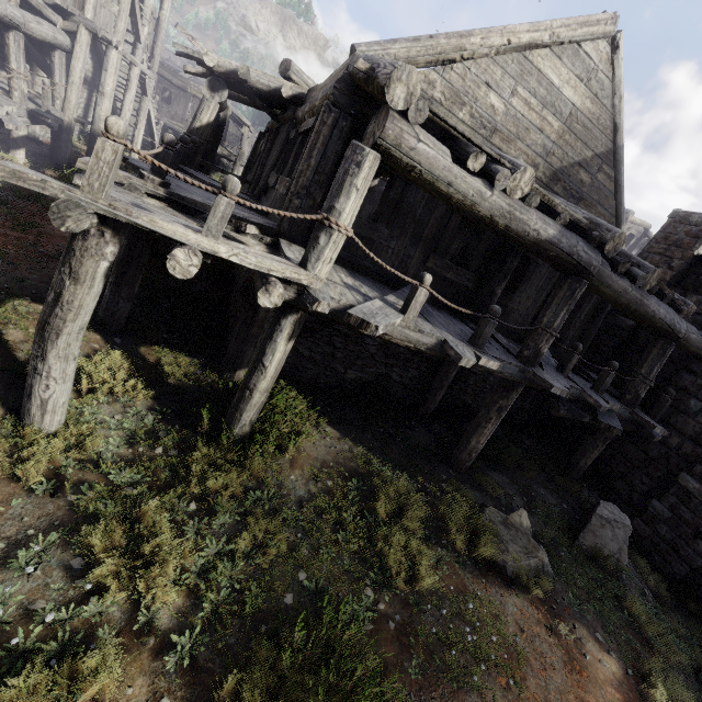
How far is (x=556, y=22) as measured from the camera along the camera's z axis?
6336 millimetres

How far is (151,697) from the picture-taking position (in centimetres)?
284

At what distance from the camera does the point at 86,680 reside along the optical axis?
8.55 feet

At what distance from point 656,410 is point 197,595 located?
1118 cm

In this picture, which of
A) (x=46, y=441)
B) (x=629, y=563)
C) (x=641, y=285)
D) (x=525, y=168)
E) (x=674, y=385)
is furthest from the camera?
(x=674, y=385)

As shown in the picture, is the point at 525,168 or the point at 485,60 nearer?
the point at 525,168

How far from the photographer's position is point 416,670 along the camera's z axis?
3.66m

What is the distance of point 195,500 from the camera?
14.6ft

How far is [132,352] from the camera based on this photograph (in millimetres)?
6145

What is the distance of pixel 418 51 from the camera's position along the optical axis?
593cm

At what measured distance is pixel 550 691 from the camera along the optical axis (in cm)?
397

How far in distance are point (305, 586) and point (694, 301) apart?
1230cm

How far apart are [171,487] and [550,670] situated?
200 inches

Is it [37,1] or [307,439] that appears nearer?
[307,439]

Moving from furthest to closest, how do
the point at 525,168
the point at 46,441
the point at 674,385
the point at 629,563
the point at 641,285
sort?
1. the point at 674,385
2. the point at 629,563
3. the point at 641,285
4. the point at 525,168
5. the point at 46,441

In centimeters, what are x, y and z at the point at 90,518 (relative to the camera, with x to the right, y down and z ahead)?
(-280, 180, 378)

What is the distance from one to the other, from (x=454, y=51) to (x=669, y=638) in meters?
10.3

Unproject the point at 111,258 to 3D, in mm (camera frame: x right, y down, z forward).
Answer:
(-2638, -1020, 3863)

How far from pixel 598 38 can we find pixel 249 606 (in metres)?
10.8

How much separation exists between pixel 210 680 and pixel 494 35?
9.68m

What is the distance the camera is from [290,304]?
4531mm

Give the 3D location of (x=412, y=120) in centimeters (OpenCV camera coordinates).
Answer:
(75, -279, 424)

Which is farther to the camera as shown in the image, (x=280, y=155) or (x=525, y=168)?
(x=280, y=155)
